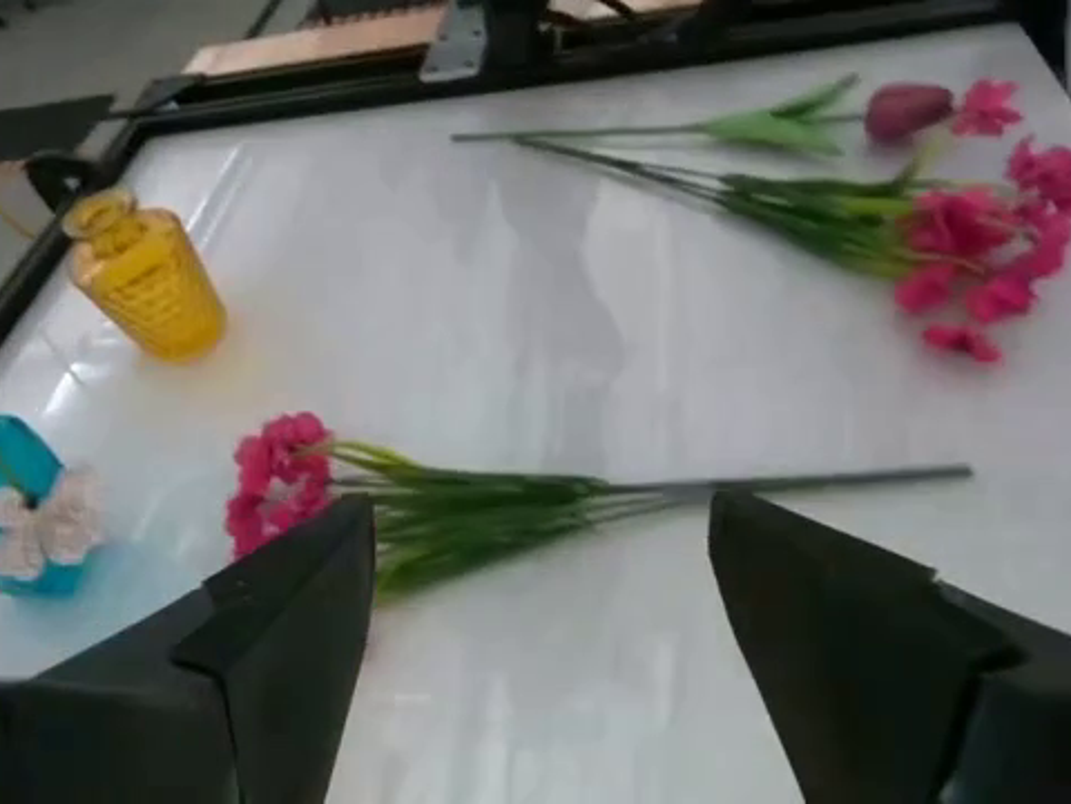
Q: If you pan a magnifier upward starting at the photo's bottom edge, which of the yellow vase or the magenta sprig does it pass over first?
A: the magenta sprig
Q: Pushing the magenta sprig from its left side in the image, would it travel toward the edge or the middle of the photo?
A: the middle
